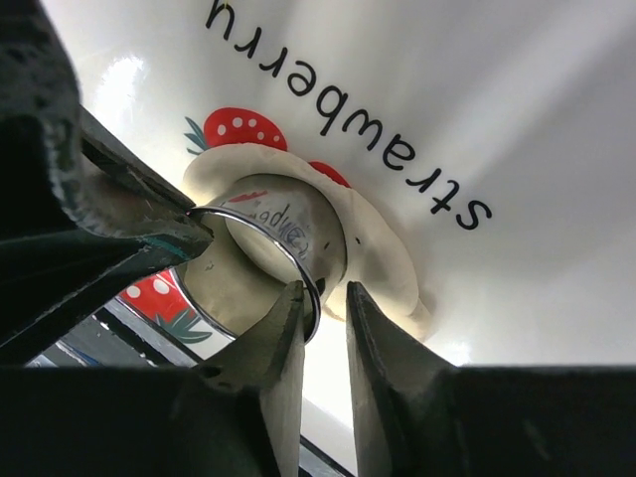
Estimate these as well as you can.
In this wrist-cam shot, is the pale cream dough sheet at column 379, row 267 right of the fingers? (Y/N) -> Y.
